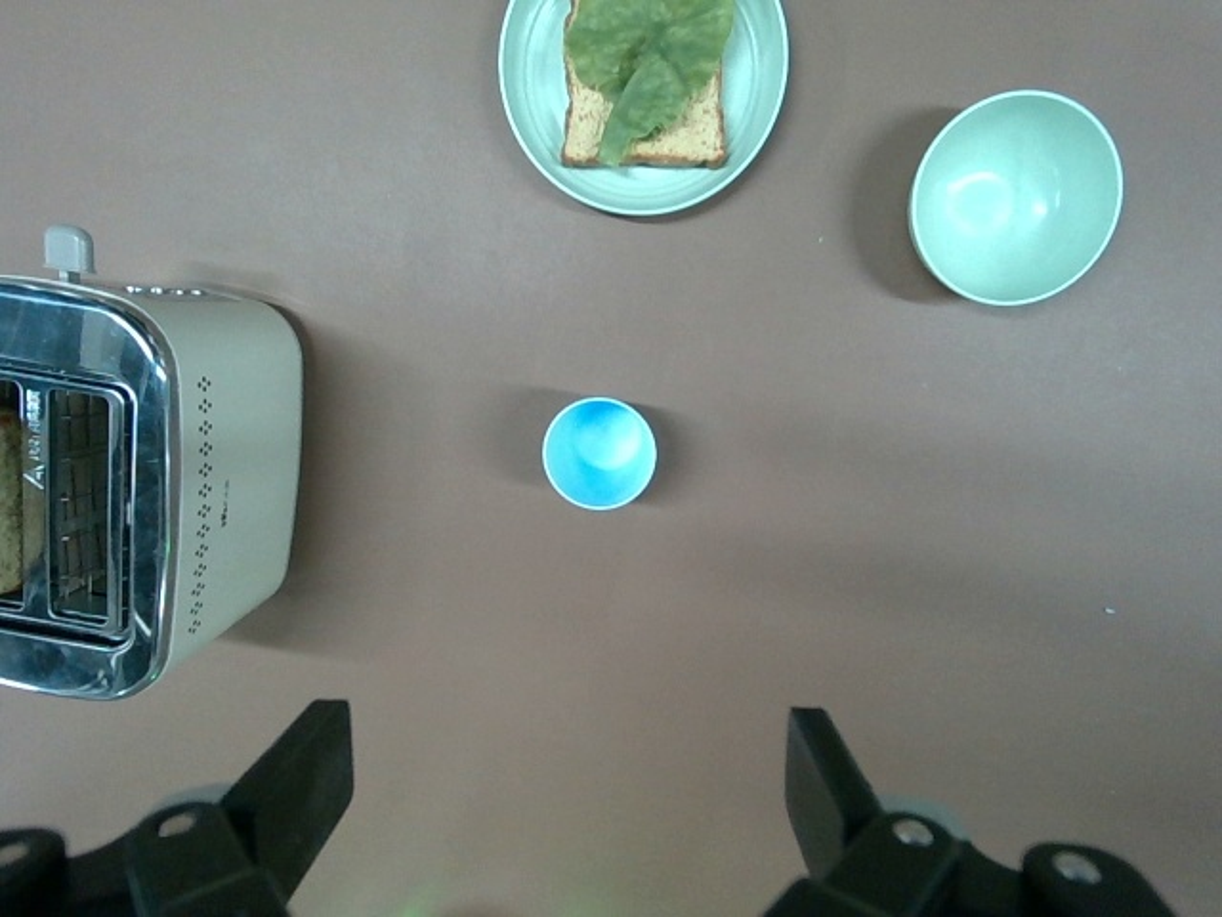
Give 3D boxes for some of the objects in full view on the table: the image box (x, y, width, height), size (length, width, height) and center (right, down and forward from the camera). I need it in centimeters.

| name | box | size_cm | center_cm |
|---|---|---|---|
| mint green bowl | [909, 90, 214, 216] | [13.4, 12.7, 4.9] | [27.2, -17.6, 51.1] |
| blue cup | [542, 397, 115, 113] | [7.9, 7.9, 4.5] | [-0.8, -0.6, 56.2] |

